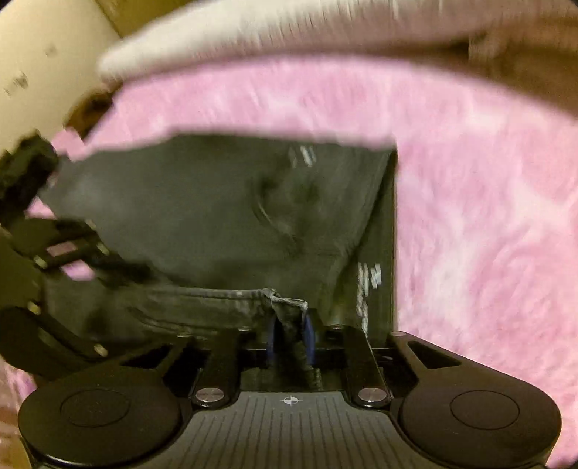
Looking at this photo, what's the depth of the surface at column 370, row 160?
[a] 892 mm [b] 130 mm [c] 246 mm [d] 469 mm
[c]
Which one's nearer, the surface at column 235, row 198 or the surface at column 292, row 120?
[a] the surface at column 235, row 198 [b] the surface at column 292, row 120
[a]
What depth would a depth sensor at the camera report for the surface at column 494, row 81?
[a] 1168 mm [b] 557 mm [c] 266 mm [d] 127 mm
[c]
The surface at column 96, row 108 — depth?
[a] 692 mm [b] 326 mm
[a]
